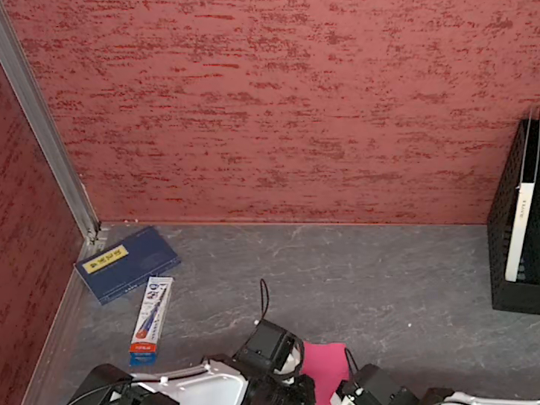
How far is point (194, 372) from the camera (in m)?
0.625
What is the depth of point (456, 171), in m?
1.151
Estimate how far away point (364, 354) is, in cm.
102.4
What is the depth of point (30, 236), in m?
1.030
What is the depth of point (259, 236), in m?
1.219
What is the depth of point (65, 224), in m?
1.185
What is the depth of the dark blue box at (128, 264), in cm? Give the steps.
Actual size ≈ 19.1 cm
Opposite edges: (87, 285), (168, 242)
Apparent size = √((168 - 87)² + (285 - 242)²) = 92 px
Focal length ≈ 540 px
Depth = focal length × actual size / apparent size = 540 × 19.1 / 92 = 112.1 cm
